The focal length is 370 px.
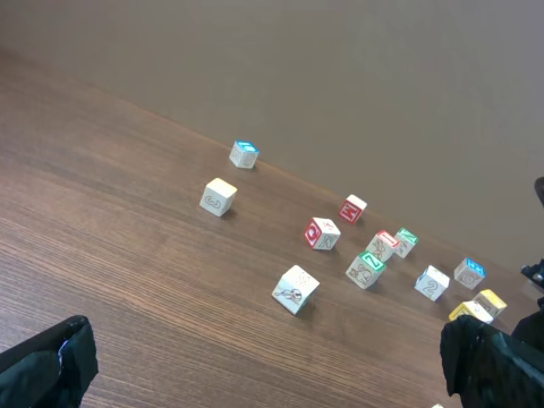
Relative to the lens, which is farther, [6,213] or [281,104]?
[281,104]

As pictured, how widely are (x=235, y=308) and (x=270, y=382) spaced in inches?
2.81

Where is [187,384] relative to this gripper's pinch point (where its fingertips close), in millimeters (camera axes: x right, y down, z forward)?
(-58, 91, 157)

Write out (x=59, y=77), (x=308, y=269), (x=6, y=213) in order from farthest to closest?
(x=59, y=77) > (x=308, y=269) > (x=6, y=213)

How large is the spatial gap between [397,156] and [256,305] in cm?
37.4

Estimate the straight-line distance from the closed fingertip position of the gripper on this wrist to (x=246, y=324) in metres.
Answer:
0.234

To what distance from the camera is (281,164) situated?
625 mm

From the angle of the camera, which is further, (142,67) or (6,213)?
(142,67)

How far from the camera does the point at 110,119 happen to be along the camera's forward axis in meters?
0.524

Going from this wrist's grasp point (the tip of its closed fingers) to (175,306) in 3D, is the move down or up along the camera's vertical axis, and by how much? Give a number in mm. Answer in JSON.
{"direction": "down", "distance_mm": 50}

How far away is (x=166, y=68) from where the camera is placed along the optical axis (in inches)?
22.54

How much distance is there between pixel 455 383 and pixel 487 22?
55.3 cm

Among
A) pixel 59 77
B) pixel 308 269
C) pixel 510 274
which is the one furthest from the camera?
pixel 510 274

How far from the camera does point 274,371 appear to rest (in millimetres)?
291

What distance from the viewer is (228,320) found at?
12.36 inches

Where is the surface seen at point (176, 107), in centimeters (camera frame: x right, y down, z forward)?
(-15.5, -15.8, 60.0)

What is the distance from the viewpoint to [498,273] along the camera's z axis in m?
0.649

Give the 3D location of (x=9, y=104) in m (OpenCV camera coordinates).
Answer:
(-0.321, -0.122, 0.450)

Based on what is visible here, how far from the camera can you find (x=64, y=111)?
48.8 cm

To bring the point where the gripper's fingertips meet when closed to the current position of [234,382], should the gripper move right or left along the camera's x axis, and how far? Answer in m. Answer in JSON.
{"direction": "left", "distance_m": 0.028}

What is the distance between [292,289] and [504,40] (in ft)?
1.499

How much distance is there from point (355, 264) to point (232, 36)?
14.51 inches

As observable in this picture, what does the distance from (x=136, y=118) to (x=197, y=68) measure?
121mm

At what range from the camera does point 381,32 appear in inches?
20.21

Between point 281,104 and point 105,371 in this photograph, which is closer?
point 105,371

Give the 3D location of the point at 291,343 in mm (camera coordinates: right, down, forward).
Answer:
(17, 122, 320)

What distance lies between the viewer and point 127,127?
0.526m
